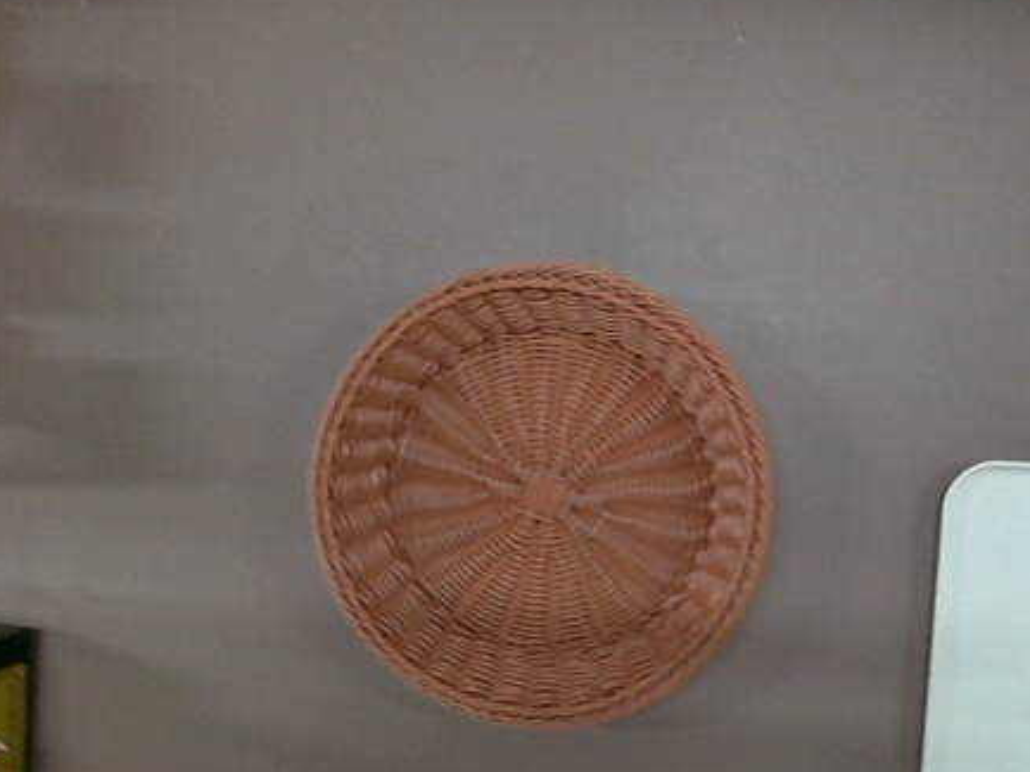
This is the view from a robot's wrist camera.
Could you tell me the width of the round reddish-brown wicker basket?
28.8 centimeters
